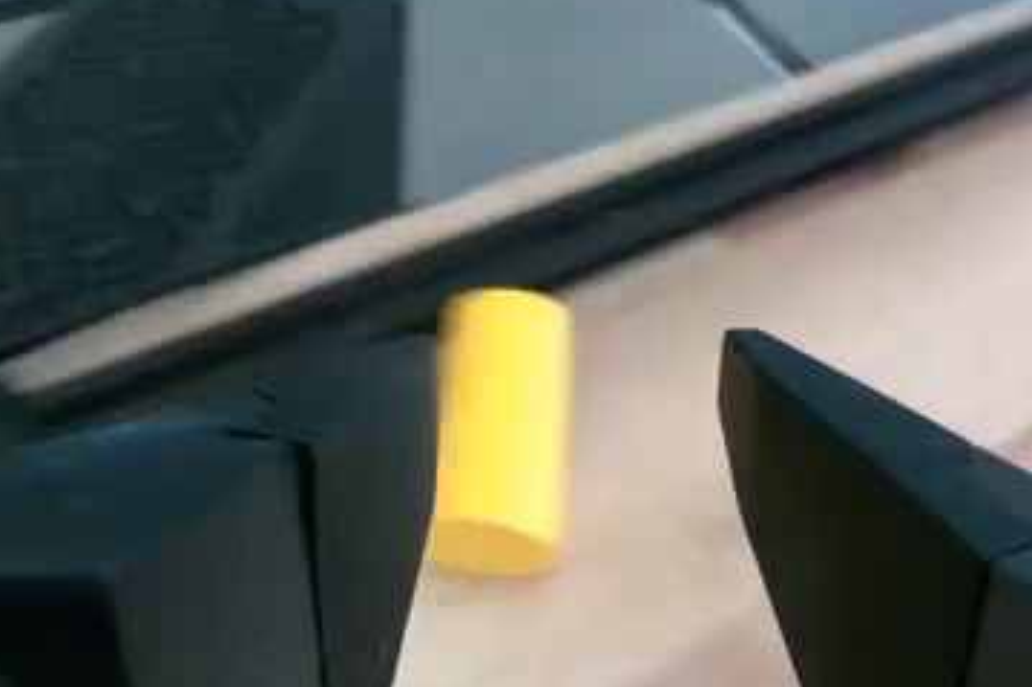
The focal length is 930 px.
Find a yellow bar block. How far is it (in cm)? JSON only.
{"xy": [504, 343], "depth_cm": 22.7}
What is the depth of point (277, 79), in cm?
72.2
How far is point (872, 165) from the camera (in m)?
0.32
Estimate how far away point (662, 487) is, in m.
0.23
